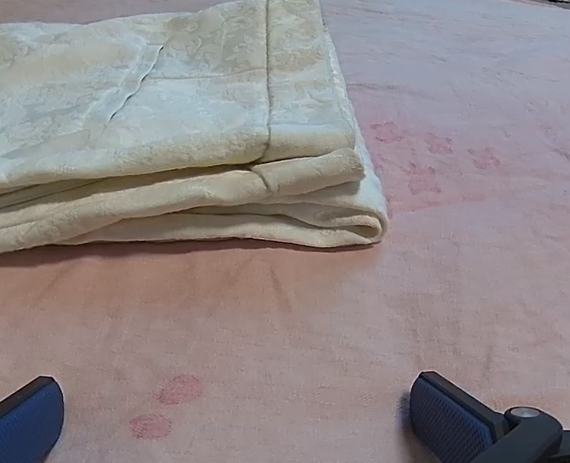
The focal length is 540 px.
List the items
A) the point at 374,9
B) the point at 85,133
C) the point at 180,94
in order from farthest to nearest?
the point at 374,9, the point at 180,94, the point at 85,133

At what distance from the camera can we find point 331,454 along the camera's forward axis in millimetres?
135

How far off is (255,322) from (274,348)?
13mm

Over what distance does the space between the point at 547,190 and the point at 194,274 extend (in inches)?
7.10

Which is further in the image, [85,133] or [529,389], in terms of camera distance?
[85,133]

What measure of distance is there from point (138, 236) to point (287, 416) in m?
0.089

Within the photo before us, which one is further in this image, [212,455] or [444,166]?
[444,166]

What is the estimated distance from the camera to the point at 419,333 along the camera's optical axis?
6.85 inches

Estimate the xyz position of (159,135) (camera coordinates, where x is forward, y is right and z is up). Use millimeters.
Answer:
(204, -48, 38)

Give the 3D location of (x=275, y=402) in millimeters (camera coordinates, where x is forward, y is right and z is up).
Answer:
(148, -2, -48)

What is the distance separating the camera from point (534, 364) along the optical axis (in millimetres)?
167

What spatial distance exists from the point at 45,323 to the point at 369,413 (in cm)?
10.5

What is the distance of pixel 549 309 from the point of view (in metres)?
0.188

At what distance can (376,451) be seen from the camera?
0.446ft

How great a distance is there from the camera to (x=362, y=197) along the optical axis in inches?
8.12

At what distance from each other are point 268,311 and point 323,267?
0.031 metres

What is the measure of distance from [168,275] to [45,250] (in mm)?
50

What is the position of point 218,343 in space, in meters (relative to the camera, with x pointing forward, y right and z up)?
(0.163, -0.020, -0.034)

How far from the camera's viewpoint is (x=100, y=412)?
0.455 feet

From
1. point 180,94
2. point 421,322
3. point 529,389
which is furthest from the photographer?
point 180,94

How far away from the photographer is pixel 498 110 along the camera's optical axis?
34.1cm

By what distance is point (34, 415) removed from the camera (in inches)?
4.04
